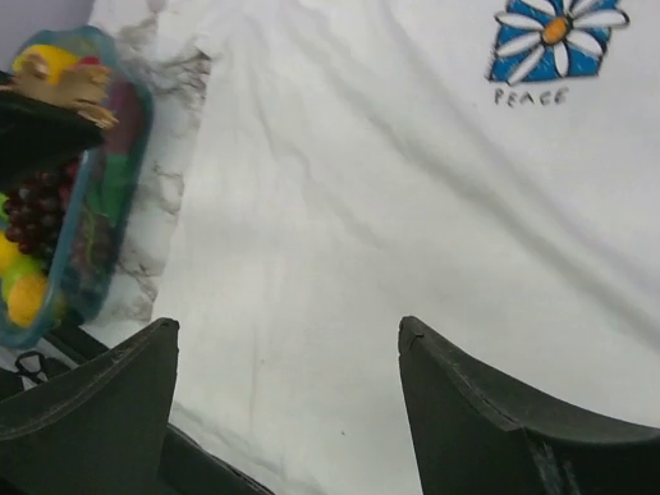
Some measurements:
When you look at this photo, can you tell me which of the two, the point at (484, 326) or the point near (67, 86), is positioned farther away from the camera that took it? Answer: the point at (484, 326)
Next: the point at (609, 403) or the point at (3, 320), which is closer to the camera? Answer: the point at (609, 403)
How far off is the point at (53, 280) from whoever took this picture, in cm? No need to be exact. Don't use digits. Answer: fifty centimetres
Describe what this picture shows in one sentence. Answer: A gripper is held over white fabric printed with a daisy on a blue background and the word PEACE, with a bluish container of colorful fruit to the left.
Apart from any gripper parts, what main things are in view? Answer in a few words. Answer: White fabric, container of fruit, marbled surface
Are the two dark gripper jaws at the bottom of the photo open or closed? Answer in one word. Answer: Open
